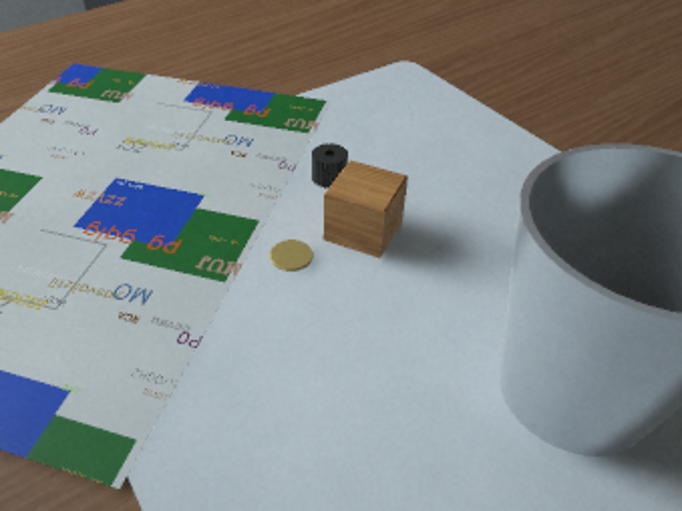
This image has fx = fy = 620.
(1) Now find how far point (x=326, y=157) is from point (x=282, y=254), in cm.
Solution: 7.0
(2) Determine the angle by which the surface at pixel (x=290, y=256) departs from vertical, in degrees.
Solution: 89
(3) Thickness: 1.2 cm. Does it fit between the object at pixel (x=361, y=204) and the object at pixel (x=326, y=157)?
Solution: yep
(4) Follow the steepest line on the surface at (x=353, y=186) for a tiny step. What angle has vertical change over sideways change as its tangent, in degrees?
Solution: 0
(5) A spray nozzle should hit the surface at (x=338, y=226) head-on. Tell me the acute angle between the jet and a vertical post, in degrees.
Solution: 90
